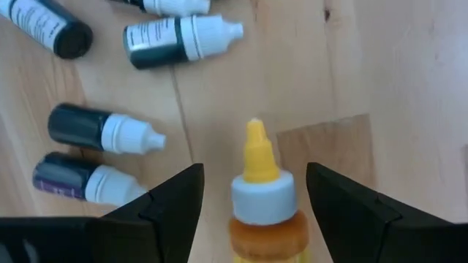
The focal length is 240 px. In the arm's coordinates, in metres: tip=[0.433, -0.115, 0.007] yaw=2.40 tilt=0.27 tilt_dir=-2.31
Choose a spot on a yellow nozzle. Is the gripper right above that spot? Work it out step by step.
Yellow nozzle: pixel (260, 168)
Going straight down, the gripper lands at: (257, 174)
Gap right in the picture ≈ 0.000 m
Gap up in the picture ≈ 0.006 m
Picture right, in the arm's axes = (cos(yaw), sin(yaw)) = (cos(2.40), sin(2.40)) = (-0.737, 0.675)
Picture up, in the arm's axes = (-sin(yaw), cos(yaw)) = (-0.675, -0.737)
Move = gap right × picture right + gap up × picture up = 0.000 × (-0.737, 0.675) + 0.006 × (-0.675, -0.737) = (-0.004, -0.004) m
Goal = tip + move = (0.433, -0.115) + (-0.004, -0.004) = (0.429, -0.119) m
Length of the move = √((-0.004)² + (-0.004)²) = 0.006 m
Lined up (within 0.02 m)? 0.006 < 0.02, so yes
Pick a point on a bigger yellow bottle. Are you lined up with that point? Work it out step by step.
Bigger yellow bottle: pixel (268, 232)
Going straight down, the gripper lands at: (257, 174)
Gap right in the picture ≈ 0.003 m
Gap up in the picture ≈ -0.019 m
Picture right, in the arm's axes = (cos(yaw), sin(yaw)) = (cos(2.40), sin(2.40)) = (-0.737, 0.675)
Picture up, in the arm's axes = (-sin(yaw), cos(yaw)) = (-0.675, -0.737)
Move = gap right × picture right + gap up × picture up = 0.003 × (-0.737, 0.675) + (-0.019) × (-0.675, -0.737) = (0.011, 0.016) m
Goal = tip + move = (0.433, -0.115) + (0.011, 0.016) = (0.444, -0.099) m
Length of the move = √(0.011² + 0.016²) = 0.019 m
Lined up (within 0.02 m)? 0.019 < 0.02, so yes
